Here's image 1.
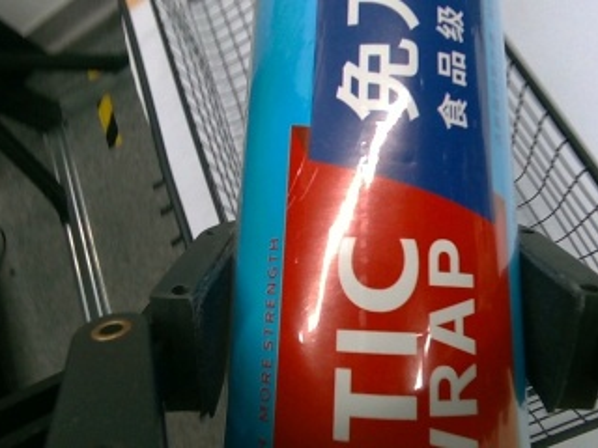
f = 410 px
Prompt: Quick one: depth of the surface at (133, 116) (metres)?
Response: Close to 1.267 m.

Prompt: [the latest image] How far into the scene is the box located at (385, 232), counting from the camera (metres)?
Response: About 0.066 m from the camera.

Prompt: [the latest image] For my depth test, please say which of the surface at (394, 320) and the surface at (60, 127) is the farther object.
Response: The surface at (60, 127) is the more distant one.

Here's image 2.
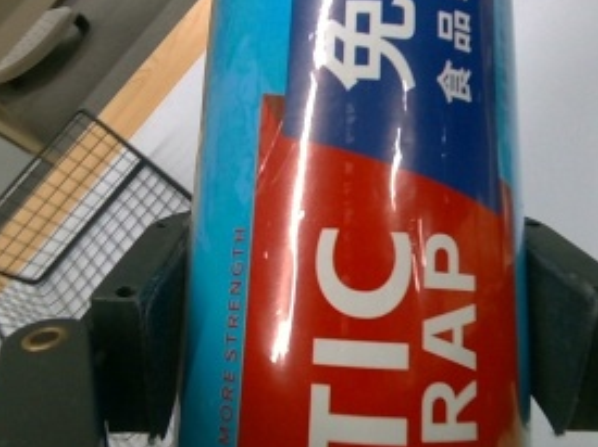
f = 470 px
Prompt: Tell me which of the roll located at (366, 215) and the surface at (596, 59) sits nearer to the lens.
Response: The roll located at (366, 215) is closer to the camera.

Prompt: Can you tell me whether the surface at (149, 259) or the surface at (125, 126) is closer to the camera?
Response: That would be the surface at (149, 259).

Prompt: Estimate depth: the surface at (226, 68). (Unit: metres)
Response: The camera is 0.078 m from the surface at (226, 68).

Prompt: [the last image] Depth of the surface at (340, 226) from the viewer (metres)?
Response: Roughly 0.067 m.

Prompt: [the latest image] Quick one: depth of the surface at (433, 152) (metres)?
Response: The camera is 0.070 m from the surface at (433, 152).

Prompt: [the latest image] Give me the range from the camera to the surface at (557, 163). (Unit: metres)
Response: That's 0.280 m.

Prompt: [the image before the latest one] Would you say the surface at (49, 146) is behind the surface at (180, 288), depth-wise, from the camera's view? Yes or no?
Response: Yes

